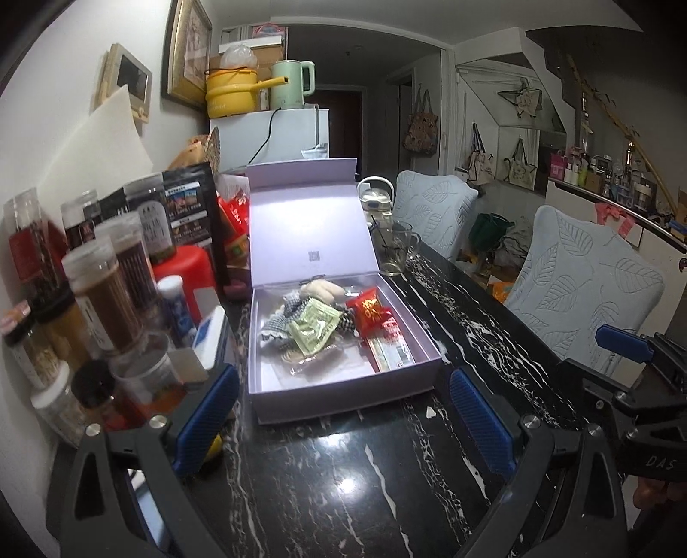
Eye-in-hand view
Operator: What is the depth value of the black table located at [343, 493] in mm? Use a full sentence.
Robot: The black table located at [343, 493] is at a depth of 199 millimetres.
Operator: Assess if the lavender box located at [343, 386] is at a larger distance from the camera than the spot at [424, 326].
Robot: No.
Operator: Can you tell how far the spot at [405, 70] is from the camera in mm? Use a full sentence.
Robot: In camera coordinates, the spot at [405, 70] has a depth of 2042 millimetres.
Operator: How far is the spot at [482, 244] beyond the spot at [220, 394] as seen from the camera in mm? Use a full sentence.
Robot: From the camera, the spot at [482, 244] is more distant than the spot at [220, 394] by 1914 millimetres.
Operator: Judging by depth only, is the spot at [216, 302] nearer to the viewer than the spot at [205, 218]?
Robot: Yes.
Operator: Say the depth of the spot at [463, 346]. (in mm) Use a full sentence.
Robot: The estimated depth of the spot at [463, 346] from the camera is 381 millimetres.
